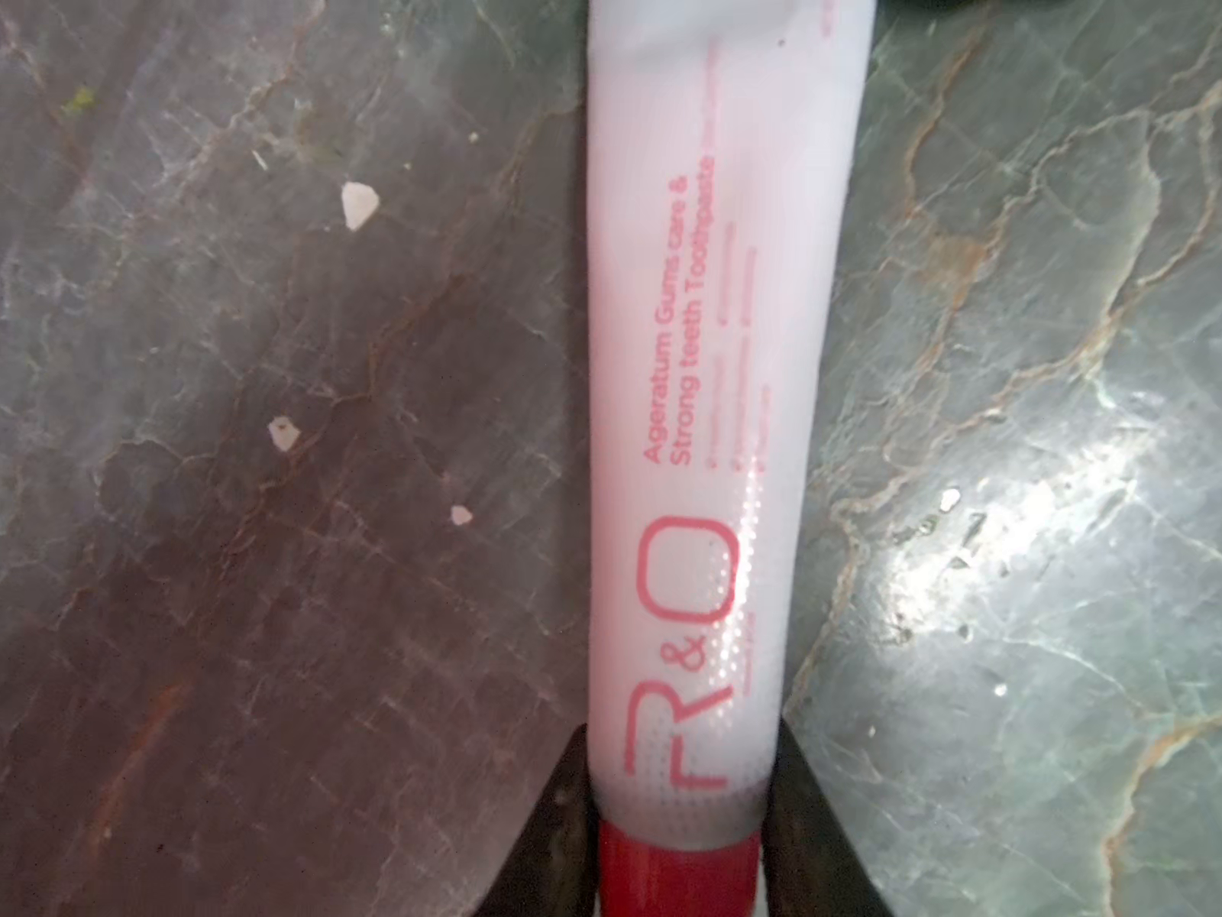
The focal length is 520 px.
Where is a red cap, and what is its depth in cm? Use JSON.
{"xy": [651, 880], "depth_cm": 7.3}
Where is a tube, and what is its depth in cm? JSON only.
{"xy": [722, 84], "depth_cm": 7.9}
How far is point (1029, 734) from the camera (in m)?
0.10
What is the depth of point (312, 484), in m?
0.11
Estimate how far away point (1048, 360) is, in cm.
9.1
